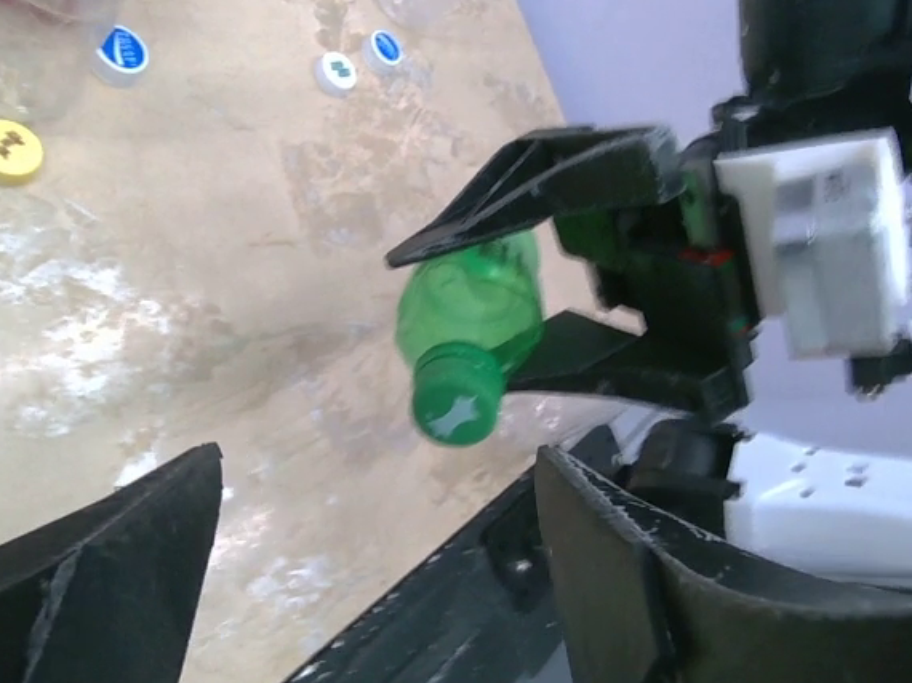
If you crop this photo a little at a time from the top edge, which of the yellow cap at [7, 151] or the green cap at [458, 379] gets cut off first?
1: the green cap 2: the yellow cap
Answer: 2: the yellow cap
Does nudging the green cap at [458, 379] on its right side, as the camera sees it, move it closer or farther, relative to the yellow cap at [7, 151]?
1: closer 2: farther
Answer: 1: closer
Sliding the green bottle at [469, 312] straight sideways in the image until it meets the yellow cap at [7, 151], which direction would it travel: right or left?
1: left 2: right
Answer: 1: left
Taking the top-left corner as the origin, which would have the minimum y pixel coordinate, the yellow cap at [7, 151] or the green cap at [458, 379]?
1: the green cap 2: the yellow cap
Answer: 2: the yellow cap
